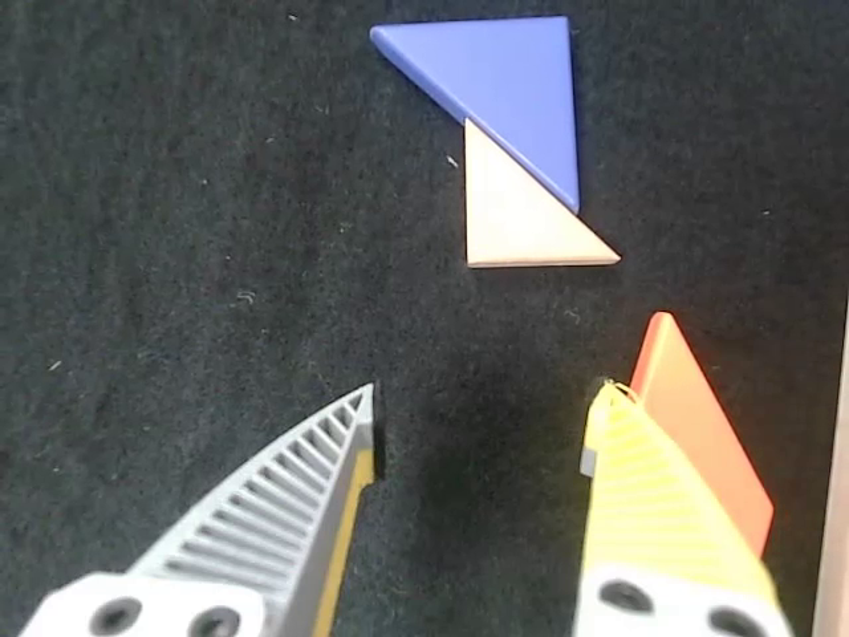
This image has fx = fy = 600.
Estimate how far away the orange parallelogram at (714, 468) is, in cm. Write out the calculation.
Physical size ≈ 5.3 cm
Endpoints: (645, 337), (761, 556)
Size in the image = √((761 − 645)² + (556 − 337)²) = 248 px
Distance = focal length × physical size / size in the image = 600 × 5.3 / 248 = 12.8 cm
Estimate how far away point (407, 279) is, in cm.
14.8
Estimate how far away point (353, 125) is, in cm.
15.2
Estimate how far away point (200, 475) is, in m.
0.148
